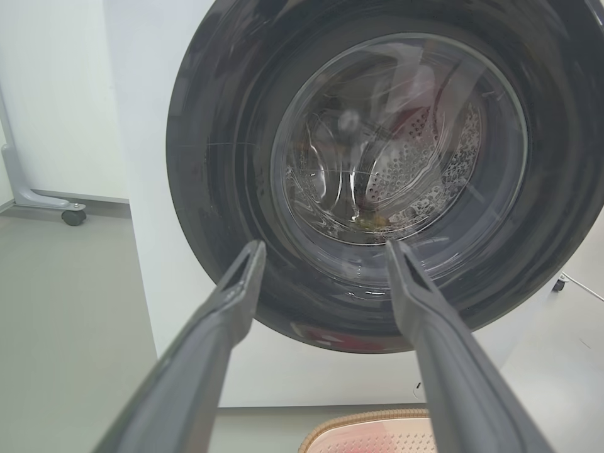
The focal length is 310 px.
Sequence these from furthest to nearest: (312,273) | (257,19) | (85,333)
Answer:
(85,333) > (312,273) > (257,19)

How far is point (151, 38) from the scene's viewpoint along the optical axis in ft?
0.917

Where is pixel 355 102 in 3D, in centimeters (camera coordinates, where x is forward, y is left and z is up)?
(33.1, -5.8, 13.4)

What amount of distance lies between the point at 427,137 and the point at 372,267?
0.185 metres

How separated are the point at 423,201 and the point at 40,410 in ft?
2.328

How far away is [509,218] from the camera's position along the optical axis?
0.374 metres

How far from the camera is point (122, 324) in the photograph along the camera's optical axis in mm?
702

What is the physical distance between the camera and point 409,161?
0.381 meters

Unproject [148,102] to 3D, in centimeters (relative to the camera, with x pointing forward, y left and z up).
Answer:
(30.4, 14.6, 11.9)

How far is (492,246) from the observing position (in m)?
0.390

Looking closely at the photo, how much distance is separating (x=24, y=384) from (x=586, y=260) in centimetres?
211.9

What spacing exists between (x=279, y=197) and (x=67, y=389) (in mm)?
551

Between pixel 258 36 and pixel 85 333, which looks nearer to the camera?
pixel 258 36

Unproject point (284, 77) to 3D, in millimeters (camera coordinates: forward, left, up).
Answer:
(289, 16, 138)

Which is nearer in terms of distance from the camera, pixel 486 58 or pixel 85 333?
pixel 486 58

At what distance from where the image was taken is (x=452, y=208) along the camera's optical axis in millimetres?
408

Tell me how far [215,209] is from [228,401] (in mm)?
387

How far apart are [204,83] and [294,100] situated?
0.084 metres

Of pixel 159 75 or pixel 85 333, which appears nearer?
pixel 159 75

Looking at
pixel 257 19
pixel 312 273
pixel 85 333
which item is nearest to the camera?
pixel 257 19

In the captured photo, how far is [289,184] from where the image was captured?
0.369 metres

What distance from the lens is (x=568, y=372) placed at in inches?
30.33

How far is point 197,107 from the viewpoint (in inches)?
11.39
